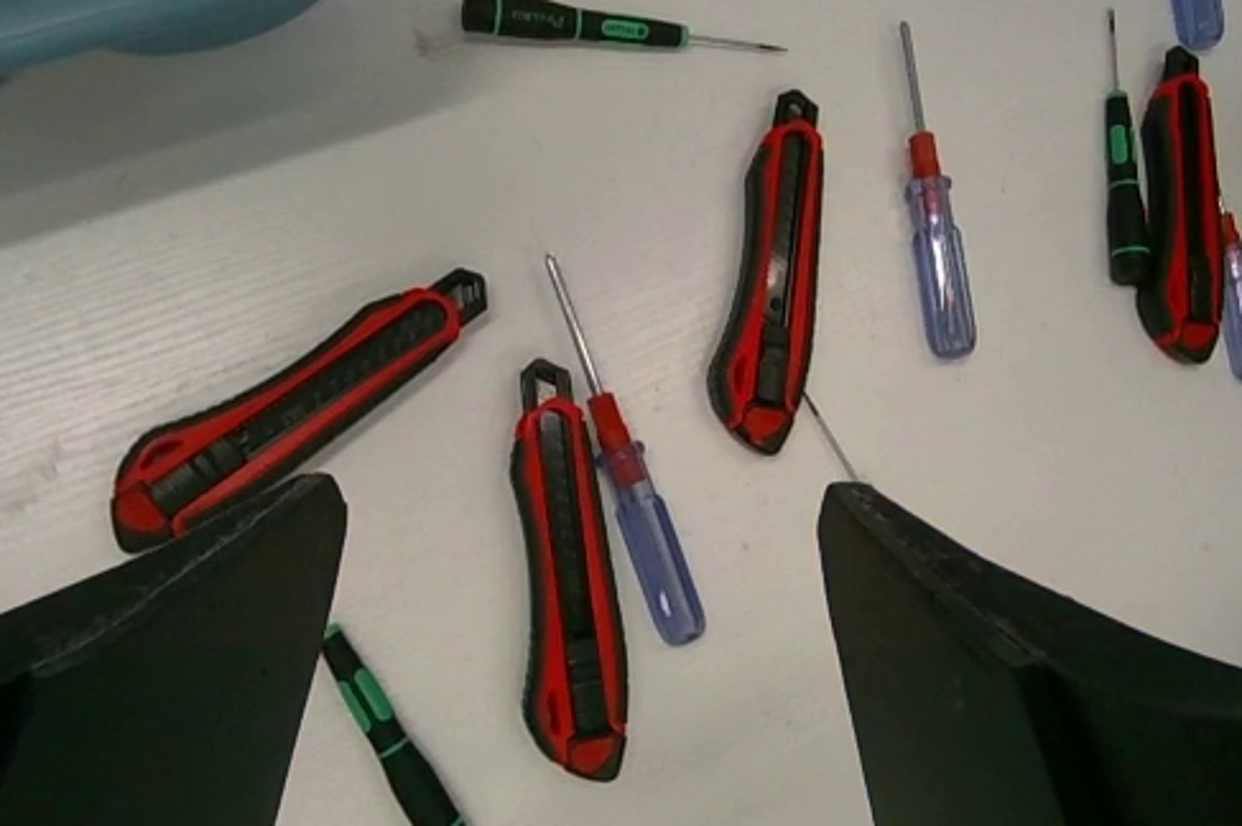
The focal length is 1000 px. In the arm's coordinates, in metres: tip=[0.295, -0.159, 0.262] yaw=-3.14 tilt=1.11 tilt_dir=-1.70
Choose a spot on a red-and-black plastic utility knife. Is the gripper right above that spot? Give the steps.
Red-and-black plastic utility knife: at (580, 651)
Going straight down, the gripper lands at: (435, 561)
Gap right in the image ≈ 0.054 m
Gap up in the image ≈ -0.033 m
Image right, in the arm's axes = (cos(yaw), sin(yaw)) = (cos(-3.14), sin(-3.14)) = (-1.000, -0.002)
Image up, in the arm's axes = (-sin(yaw), cos(yaw)) = (0.002, -1.000)
Move = gap right × image right + gap up × image up = 0.054 × (-1.000, -0.002) + (-0.033) × (0.002, -1.000) = (-0.054, 0.033) m
Goal = tip + move = (0.295, -0.159) + (-0.054, 0.033) = (0.241, -0.126) m
Length of the move = √((-0.054)² + 0.033²) = 0.063 m
Lined up (within 0.02 m)? 0.063 ≥ 0.02, so no
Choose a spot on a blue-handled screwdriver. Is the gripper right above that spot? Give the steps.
Blue-handled screwdriver: at (641, 511)
Going straight down, the gripper lands at: (435, 561)
Gap right in the image ≈ 0.078 m
Gap up in the image ≈ 0.020 m
Image right, in the arm's axes = (cos(yaw), sin(yaw)) = (cos(-3.14), sin(-3.14)) = (-1.000, -0.002)
Image up, in the arm's axes = (-sin(yaw), cos(yaw)) = (0.002, -1.000)
Move = gap right × image right + gap up × image up = 0.078 × (-1.000, -0.002) + 0.020 × (0.002, -1.000) = (-0.078, -0.020) m
Goal = tip + move = (0.295, -0.159) + (-0.078, -0.020) = (0.217, -0.179) m
Length of the move = √((-0.078)² + (-0.020)²) = 0.081 m
Lined up (within 0.02 m)? 0.081 ≥ 0.02, so no
